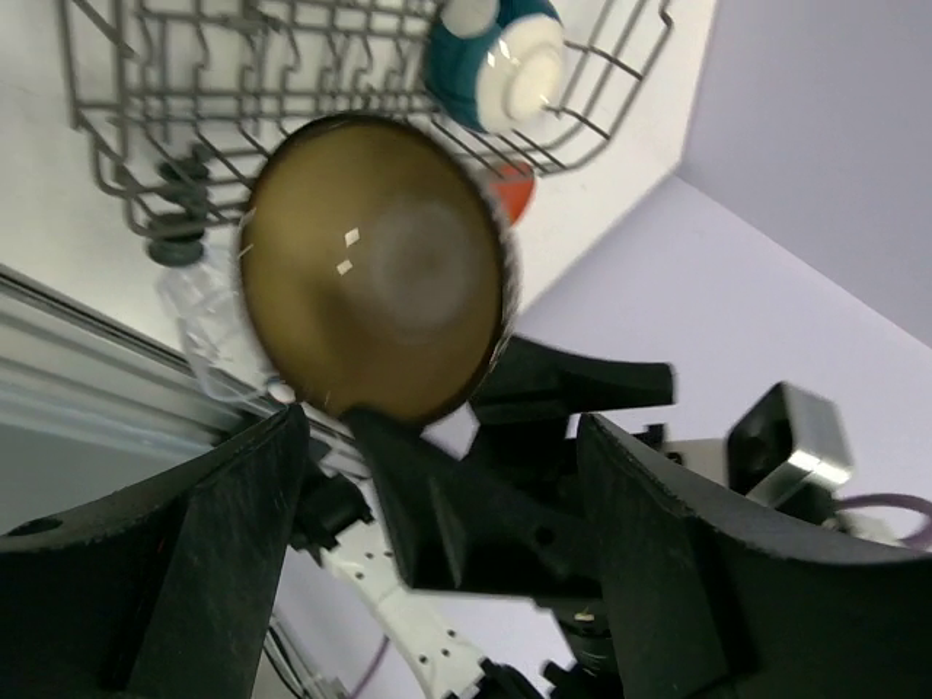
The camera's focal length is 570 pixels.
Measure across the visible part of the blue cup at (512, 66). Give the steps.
Real size ≈ 10.6 cm
Edges: (424, 66), (562, 66)
Size in pixels = 562 - 424 = 138 px
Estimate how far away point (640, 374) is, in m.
0.26
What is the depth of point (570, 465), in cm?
25.9
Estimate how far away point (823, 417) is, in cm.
21.3
